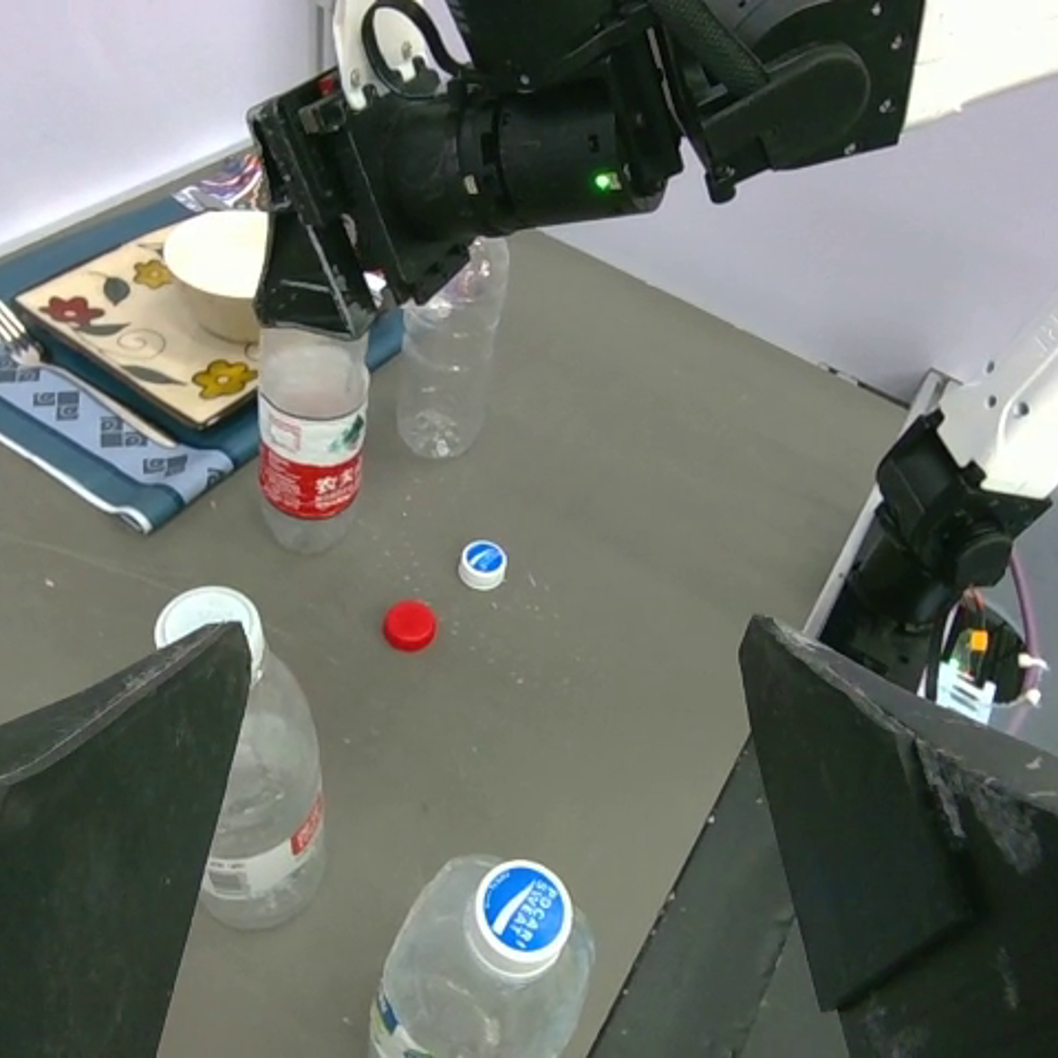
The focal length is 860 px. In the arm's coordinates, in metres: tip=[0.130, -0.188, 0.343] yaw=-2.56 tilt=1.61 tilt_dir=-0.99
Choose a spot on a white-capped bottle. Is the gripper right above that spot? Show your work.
White-capped bottle: pixel (314, 380)
Spot straight below the gripper: (419, 945)
Error right in the image ~ -0.073 m
Error up in the image ~ 0.284 m
Image right, in the arm's axes = (cos(yaw), sin(yaw)) = (cos(-2.56), sin(-2.56)) = (-0.836, -0.549)
Image up, in the arm's axes = (-sin(yaw), cos(yaw)) = (0.549, -0.836)
Move = error right * image right + error up * image up = -0.073 * (-0.836, -0.549) + 0.284 * (0.549, -0.836) = (0.217, -0.197) m
Goal = tip + move = (0.130, -0.188) + (0.217, -0.197) = (0.347, -0.385) m
Length of the move = sqrt(0.217**2 + (-0.197)**2) = 0.293 m
Lined up (within 0.02 m)? 0.293 >= 0.02, so no
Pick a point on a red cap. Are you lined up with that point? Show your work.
Red cap: pixel (413, 627)
Spot straight below the gripper: (419, 945)
Error right in the image ~ -0.007 m
Error up in the image ~ 0.228 m
Image right, in the arm's axes = (cos(yaw), sin(yaw)) = (cos(-2.56), sin(-2.56)) = (-0.836, -0.549)
Image up, in the arm's axes = (-sin(yaw), cos(yaw)) = (0.549, -0.836)
Move = error right * image right + error up * image up = -0.007 * (-0.836, -0.549) + 0.228 * (0.549, -0.836) = (0.131, -0.187) m
Goal = tip + move = (0.130, -0.188) + (0.131, -0.187) = (0.261, -0.375) m
Length of the move = sqrt(0.131**2 + (-0.187)**2) = 0.228 m
Lined up (within 0.02 m)? 0.228 >= 0.02, so no
